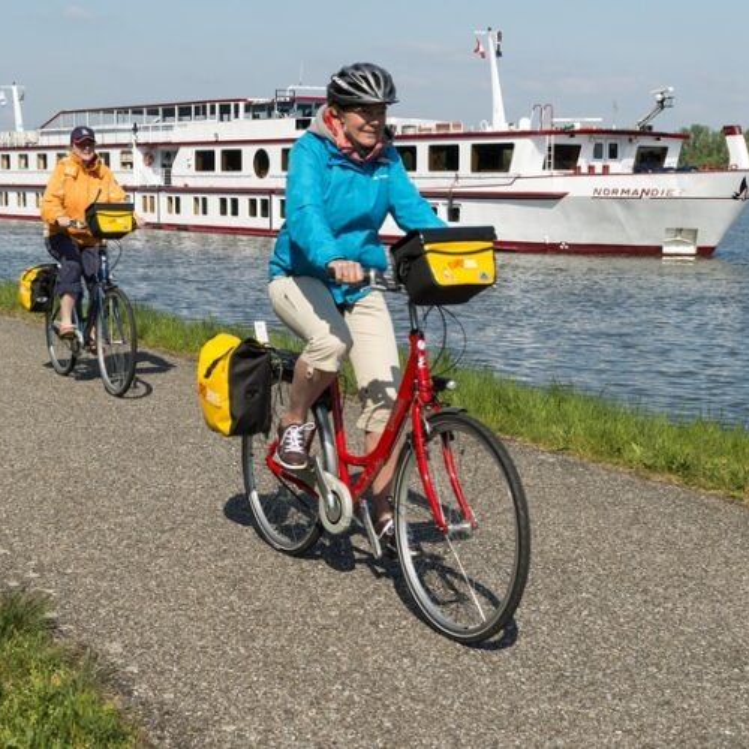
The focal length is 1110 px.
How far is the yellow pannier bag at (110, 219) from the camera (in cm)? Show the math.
Edges: (85, 221), (136, 221)
Physical size ≈ 38.6 cm
Size in the image = 136 - 85 = 51 px
Depth = focal length * physical size / size in the image = 1110 * 38.6 / 51 = 840.1 cm
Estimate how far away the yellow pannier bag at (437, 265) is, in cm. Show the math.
Edges: (392, 265), (497, 265)
Physical size ≈ 35.8 cm
Size in the image = 497 - 392 = 105 px
Depth = focal length * physical size / size in the image = 1110 * 35.8 / 105 = 378.5 cm
